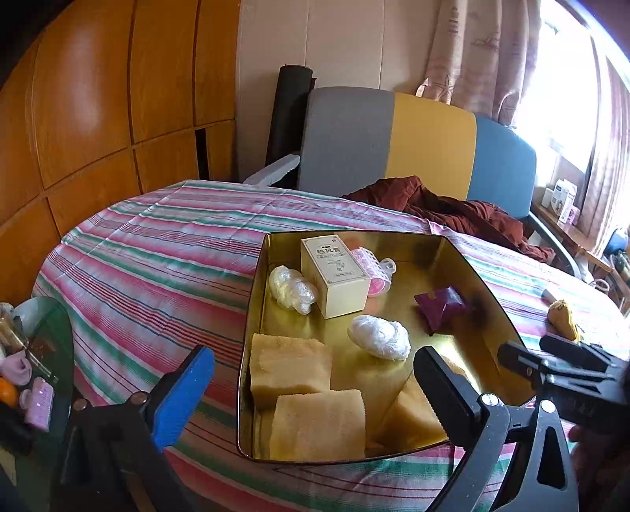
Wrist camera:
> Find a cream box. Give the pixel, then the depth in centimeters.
(x=335, y=276), 25.4 cm
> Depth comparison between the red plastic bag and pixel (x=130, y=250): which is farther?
no red plastic bag in view
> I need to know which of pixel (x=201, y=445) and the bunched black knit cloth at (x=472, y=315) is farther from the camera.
bunched black knit cloth not visible
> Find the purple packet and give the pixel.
(x=441, y=305)
